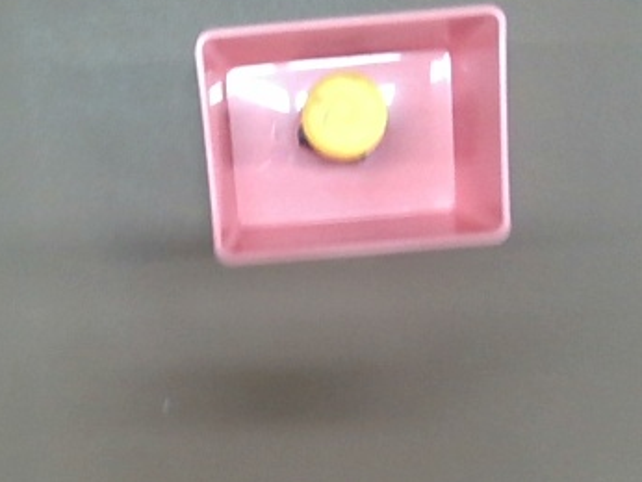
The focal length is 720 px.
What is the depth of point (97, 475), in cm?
45.2
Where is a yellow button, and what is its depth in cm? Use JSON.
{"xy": [344, 114], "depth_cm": 32.7}
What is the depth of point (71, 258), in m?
0.424
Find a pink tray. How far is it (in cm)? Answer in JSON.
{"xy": [431, 191], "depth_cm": 41.4}
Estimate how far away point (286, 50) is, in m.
0.370
